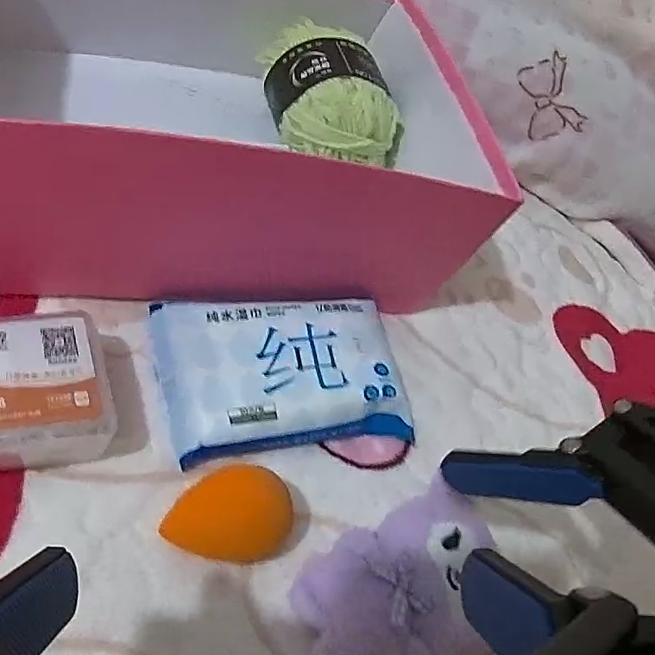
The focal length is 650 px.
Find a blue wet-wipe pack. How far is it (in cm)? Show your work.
Pixel: (255, 376)
Edge pixels: (161, 387), (392, 360)
Size in pixels = √((392 - 161)² + (387 - 360)²) = 233 px
Real size ≈ 11.1 cm
Distance from the camera = focal length × real size / size in pixels = 650 × 11.1 / 233 = 31.0 cm
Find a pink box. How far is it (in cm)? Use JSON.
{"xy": [82, 135], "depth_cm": 20.4}
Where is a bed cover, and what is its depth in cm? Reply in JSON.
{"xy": [178, 641], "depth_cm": 23.7}
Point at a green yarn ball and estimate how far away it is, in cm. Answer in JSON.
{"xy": [345, 119], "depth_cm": 33.7}
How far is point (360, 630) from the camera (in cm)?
23.4
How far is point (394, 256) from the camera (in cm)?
31.1
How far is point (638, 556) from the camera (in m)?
0.339
